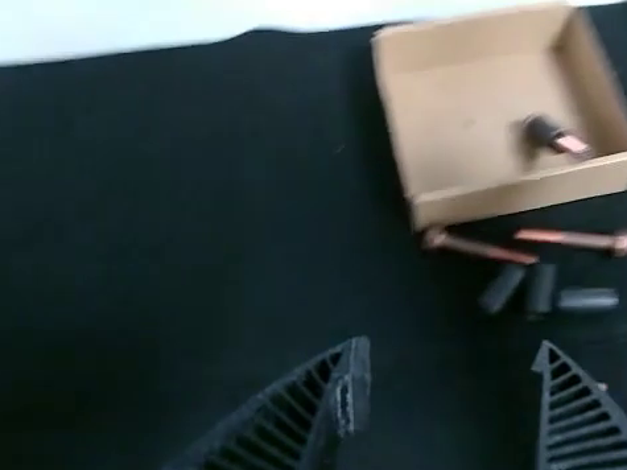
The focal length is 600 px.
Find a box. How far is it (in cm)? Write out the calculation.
Pixel: (506, 99)
Opposite edges: (389, 132), (620, 87)
Size in the image = √((620 - 389)² + (132 - 87)²) = 235 px
Actual size ≈ 16.1 cm
Depth = focal length × actual size / size in the image = 600 × 16.1 / 235 = 41.1 cm
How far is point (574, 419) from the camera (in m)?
0.101
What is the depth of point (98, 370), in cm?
37.3
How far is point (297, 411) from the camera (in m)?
0.107
